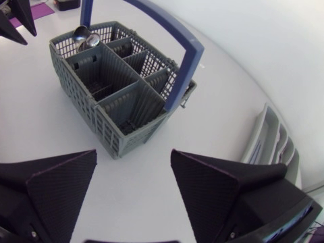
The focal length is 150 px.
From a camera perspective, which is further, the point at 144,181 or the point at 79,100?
the point at 144,181

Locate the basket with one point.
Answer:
[122,88]

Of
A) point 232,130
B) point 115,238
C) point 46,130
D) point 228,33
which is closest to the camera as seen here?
point 115,238

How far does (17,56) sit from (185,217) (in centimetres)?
58.3

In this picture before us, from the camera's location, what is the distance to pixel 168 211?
0.24 meters

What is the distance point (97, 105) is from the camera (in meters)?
0.17

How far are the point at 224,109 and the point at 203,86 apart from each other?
93mm

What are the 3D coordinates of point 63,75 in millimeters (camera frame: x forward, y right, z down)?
(216, -168, -80)

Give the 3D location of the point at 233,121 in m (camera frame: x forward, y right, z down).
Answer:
(0.412, 0.208, 0.003)

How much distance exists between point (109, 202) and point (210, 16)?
2.620ft

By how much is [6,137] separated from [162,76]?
1.072ft

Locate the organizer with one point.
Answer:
(270, 144)

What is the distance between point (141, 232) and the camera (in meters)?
0.21

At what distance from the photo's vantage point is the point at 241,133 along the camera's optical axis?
40.4 cm

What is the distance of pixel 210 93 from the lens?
1.425 feet

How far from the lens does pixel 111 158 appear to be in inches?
9.96

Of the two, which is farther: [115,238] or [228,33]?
[228,33]

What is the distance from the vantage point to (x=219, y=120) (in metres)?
0.39

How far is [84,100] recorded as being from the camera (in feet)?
0.62
